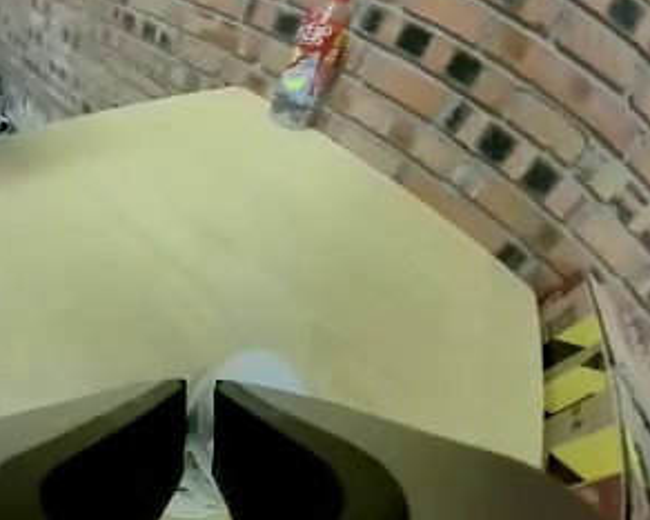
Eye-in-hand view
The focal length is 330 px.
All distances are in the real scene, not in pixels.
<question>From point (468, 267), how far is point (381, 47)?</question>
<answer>31.2 centimetres</answer>
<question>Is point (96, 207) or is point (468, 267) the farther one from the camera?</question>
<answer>Point (468, 267)</answer>
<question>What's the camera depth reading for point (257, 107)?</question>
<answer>48.5 centimetres</answer>
